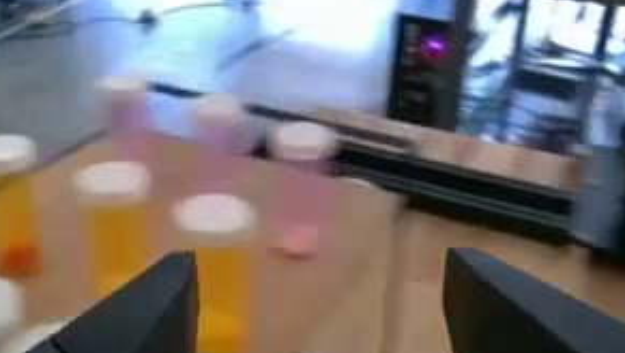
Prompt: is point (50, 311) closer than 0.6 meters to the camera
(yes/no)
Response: yes

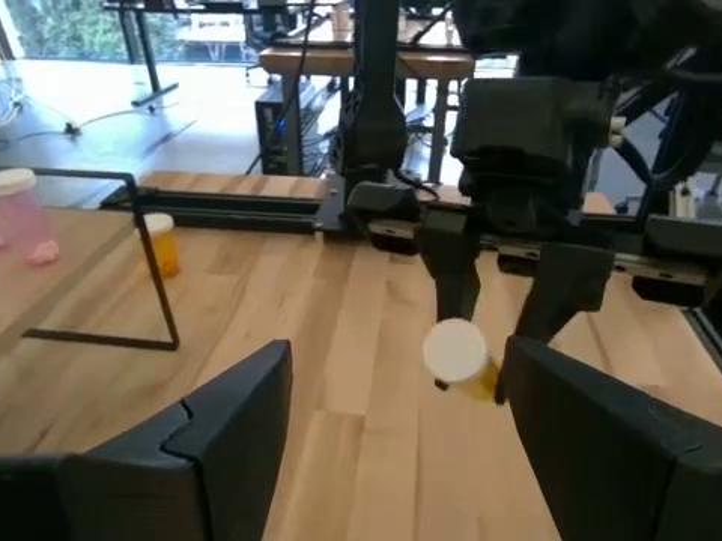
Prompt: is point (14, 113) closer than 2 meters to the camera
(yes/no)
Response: no

